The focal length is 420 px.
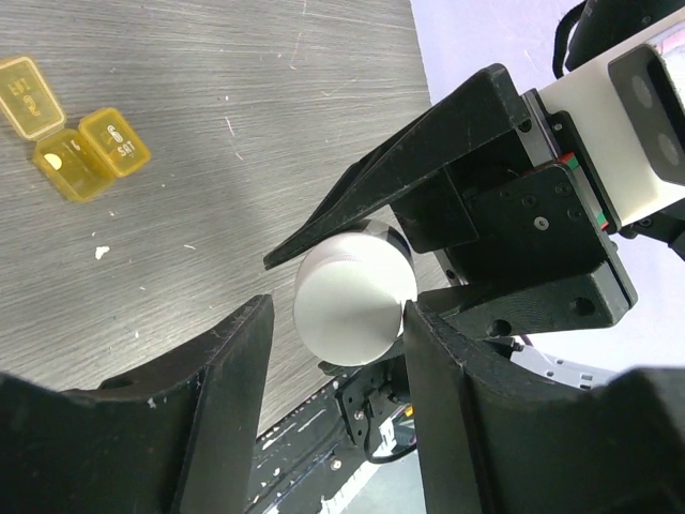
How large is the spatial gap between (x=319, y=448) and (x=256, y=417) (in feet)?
1.10

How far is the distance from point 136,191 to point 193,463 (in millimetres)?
279

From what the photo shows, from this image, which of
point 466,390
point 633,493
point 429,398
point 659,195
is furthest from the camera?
point 659,195

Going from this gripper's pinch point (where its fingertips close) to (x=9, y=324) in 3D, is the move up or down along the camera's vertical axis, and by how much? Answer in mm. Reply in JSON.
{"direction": "down", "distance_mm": 22}

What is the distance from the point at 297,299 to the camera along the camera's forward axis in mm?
149

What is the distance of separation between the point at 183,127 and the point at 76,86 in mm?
76

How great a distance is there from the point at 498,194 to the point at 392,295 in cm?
6.3

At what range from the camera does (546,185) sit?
0.15m

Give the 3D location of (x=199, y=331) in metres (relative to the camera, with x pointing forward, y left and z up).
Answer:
(0.332, 0.114, -0.058)

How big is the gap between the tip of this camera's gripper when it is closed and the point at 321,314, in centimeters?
0.6

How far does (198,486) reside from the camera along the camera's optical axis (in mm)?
73

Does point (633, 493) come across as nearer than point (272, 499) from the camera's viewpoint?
Yes

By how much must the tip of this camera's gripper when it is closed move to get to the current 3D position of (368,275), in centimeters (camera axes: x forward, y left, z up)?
(-0.5, -1.1, 1.1)

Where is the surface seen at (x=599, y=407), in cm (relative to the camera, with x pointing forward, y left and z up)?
(4.1, -2.5, -1.5)

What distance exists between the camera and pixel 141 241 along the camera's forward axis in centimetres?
30.3

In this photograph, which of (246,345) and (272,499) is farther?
(272,499)

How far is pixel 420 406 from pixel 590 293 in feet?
0.26

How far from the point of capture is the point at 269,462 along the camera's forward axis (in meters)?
0.37

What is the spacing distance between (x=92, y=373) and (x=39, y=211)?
0.11 meters

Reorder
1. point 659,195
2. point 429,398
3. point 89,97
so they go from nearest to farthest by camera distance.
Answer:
point 429,398
point 659,195
point 89,97

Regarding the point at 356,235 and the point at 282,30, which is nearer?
the point at 356,235

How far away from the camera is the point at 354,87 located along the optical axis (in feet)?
1.63

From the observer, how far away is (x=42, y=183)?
26.0 centimetres

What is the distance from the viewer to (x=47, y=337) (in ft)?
0.84

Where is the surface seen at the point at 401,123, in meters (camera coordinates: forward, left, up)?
(0.567, -0.080, 0.183)

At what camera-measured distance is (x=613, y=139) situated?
141mm

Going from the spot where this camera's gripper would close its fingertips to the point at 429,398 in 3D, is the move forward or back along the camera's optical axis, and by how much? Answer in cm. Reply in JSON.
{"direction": "back", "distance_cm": 5.1}
